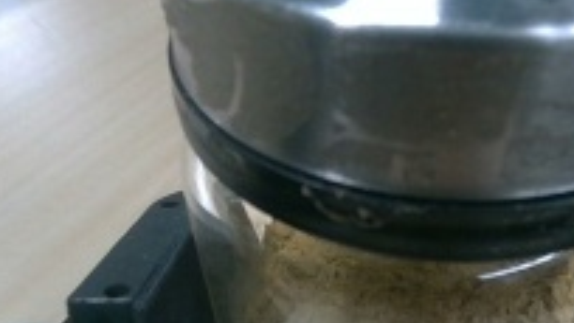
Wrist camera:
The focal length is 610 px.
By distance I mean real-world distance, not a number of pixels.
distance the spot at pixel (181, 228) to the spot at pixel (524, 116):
5.5 cm
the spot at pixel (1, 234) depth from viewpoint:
26.6 cm
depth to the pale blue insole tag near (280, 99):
no pale blue insole tag visible
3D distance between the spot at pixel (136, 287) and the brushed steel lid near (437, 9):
4.9 cm
